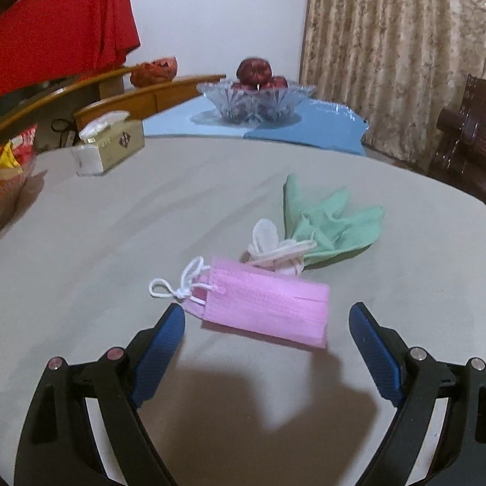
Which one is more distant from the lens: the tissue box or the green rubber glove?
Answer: The tissue box.
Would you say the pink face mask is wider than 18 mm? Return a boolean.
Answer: True
